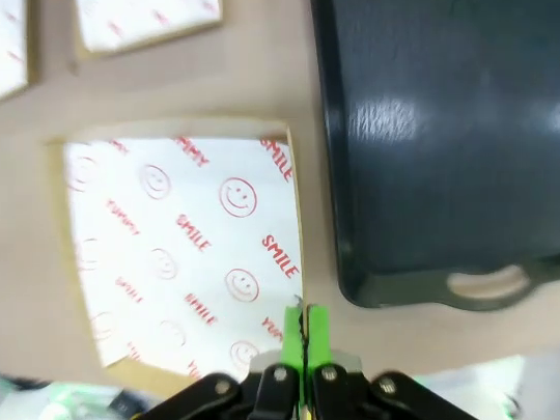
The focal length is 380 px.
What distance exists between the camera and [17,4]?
10.90 inches

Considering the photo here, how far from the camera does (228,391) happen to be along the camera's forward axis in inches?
3.64

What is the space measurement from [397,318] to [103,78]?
14.07 inches

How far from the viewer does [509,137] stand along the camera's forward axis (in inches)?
11.28

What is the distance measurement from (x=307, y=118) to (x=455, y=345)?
0.902 ft

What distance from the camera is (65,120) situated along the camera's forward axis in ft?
1.03

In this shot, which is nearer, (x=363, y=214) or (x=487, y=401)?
(x=363, y=214)

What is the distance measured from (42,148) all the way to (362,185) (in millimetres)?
310

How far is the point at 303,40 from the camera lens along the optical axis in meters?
0.28

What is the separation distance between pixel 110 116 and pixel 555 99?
0.41 meters

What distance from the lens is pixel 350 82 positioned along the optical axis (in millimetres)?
287

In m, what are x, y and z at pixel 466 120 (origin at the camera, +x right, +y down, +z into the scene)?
(0.156, -0.077, 0.286)

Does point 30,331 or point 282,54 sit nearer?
point 282,54

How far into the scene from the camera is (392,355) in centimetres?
35.4

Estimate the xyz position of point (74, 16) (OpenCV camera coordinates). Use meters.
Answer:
(-0.196, -0.184, 0.286)

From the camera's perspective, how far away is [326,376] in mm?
96
